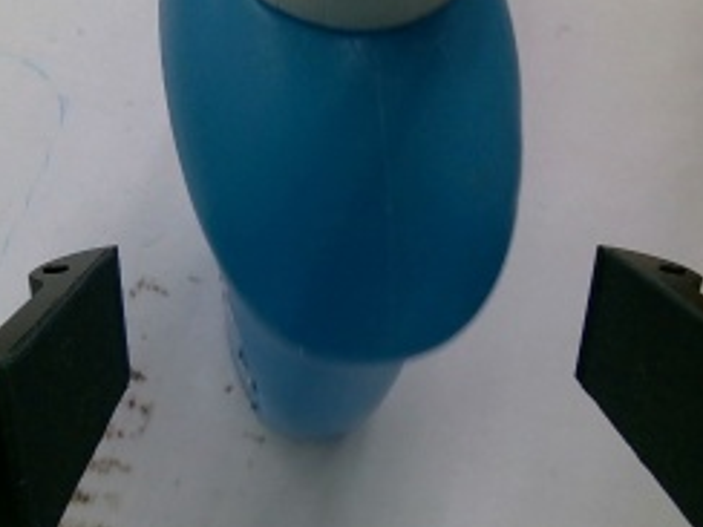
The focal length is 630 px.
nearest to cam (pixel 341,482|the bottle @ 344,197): bottle @ 344,197
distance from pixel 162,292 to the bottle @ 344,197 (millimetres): 173
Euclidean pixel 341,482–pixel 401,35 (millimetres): 178
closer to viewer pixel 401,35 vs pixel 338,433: pixel 401,35
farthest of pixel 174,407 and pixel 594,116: pixel 594,116
